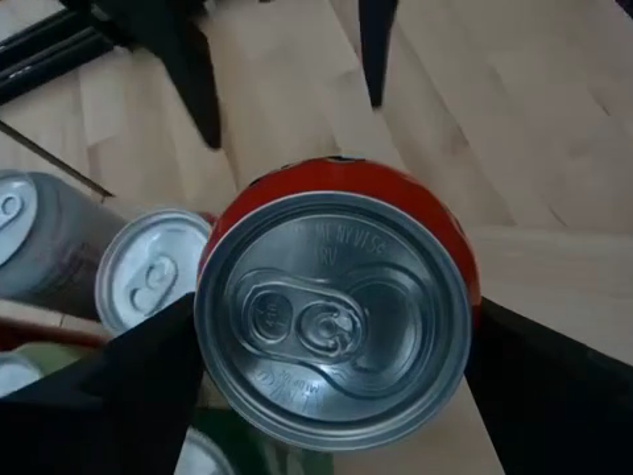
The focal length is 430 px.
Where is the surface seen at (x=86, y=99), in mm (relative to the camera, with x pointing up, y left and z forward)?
(149, 249, 446)

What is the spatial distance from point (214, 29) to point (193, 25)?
27.0 cm

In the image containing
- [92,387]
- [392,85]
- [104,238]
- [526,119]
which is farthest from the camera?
[392,85]

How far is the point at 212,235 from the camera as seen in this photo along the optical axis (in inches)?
3.50

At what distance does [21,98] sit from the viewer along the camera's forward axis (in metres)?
0.47

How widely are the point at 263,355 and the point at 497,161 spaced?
28.3cm

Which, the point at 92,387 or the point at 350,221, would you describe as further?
the point at 350,221

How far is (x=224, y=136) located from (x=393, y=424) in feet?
1.12

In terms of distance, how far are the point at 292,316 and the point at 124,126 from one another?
0.40m

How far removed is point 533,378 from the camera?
76 millimetres

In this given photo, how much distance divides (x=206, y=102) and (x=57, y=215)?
8.8 centimetres

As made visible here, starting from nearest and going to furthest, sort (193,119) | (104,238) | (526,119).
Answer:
(193,119), (104,238), (526,119)

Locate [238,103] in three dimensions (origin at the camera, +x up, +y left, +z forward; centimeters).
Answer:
(12.4, 7.3, 39.4)

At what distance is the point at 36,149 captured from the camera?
42.4 cm

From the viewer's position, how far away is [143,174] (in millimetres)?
390

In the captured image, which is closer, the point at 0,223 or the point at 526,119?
the point at 0,223

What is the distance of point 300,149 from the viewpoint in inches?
14.18

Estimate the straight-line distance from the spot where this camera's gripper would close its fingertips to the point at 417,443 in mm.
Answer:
154

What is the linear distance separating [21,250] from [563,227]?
12.37 inches

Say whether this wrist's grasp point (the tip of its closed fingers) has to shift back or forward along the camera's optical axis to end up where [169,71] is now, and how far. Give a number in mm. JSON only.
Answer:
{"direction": "forward", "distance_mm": 70}

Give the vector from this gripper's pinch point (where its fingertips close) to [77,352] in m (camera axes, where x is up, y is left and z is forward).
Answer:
(-0.029, 0.106, 0.065)

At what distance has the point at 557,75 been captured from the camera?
1.088ft

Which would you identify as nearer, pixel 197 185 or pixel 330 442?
pixel 330 442

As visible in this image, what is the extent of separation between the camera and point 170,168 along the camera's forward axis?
1.264 ft

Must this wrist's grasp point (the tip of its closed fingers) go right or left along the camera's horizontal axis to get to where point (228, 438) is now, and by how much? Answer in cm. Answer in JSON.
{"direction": "left", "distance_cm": 3.3}

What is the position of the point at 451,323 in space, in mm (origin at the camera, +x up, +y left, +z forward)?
(-16, -25, 82)

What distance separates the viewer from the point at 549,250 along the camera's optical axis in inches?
9.85
